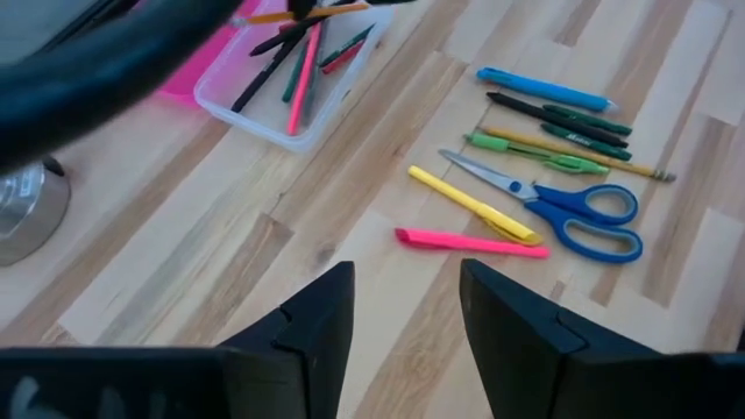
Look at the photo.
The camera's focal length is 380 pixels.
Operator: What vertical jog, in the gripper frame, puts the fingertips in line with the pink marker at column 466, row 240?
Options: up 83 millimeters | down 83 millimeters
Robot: down 83 millimeters
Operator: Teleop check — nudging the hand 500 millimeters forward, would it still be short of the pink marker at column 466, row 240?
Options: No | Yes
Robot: No
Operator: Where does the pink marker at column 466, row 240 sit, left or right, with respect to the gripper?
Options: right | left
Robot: right
